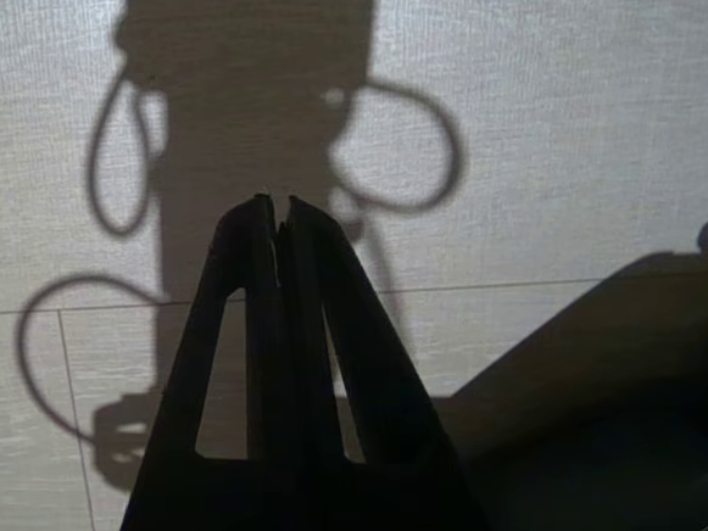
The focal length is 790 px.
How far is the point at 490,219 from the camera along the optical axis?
47.5cm

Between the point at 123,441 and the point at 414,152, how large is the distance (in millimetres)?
256

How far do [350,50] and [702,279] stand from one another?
0.829 feet

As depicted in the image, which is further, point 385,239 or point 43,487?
point 43,487

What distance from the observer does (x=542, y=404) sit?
0.529 m

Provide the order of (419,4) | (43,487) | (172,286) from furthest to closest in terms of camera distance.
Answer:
(43,487)
(172,286)
(419,4)

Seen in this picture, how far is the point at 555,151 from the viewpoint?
1.523ft

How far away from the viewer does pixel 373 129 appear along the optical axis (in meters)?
0.443

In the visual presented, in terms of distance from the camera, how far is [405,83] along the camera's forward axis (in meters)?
0.436

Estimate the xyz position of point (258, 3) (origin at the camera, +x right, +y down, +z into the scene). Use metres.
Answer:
(-0.050, -0.136, 0.406)

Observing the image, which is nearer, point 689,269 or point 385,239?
point 385,239

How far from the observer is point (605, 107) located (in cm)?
45.9

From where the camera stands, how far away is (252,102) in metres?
0.426

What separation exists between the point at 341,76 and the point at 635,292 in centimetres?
22.1

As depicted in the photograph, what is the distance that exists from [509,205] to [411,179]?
0.194 feet

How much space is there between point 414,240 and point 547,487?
0.163m

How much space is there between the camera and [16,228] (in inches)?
16.94

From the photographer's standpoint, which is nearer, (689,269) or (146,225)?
(146,225)

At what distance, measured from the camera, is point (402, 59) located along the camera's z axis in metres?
0.430

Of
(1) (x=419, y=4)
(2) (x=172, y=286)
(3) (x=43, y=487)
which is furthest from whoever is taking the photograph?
(3) (x=43, y=487)

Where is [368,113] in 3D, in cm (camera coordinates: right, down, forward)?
(0.6, -8.2, 43.9)

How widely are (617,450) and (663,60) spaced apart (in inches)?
8.83

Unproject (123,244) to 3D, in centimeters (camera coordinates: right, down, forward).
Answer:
(-13.3, -1.2, 44.4)
